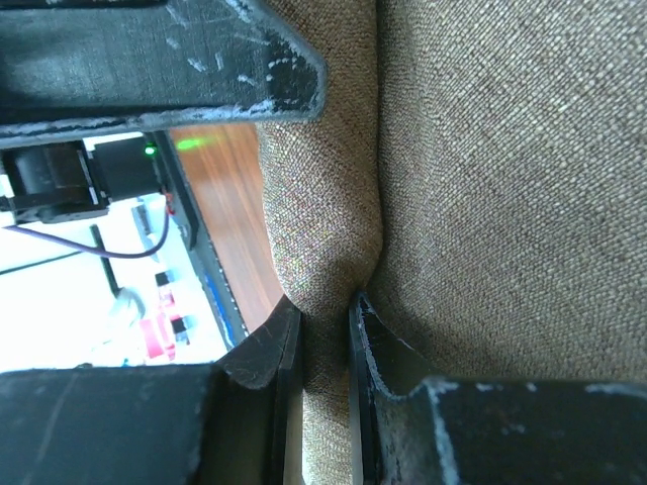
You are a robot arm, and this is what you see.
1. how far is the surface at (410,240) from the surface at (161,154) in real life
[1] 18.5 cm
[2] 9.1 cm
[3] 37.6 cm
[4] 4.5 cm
[3] 37.6 cm
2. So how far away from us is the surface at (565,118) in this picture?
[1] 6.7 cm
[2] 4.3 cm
[1] 6.7 cm
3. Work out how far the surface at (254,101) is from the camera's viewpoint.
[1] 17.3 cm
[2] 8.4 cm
[2] 8.4 cm
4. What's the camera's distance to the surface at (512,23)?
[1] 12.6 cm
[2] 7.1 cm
[2] 7.1 cm
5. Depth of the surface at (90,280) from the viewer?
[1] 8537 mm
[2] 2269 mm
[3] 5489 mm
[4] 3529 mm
[2] 2269 mm
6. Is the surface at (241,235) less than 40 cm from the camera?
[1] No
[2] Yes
[2] Yes
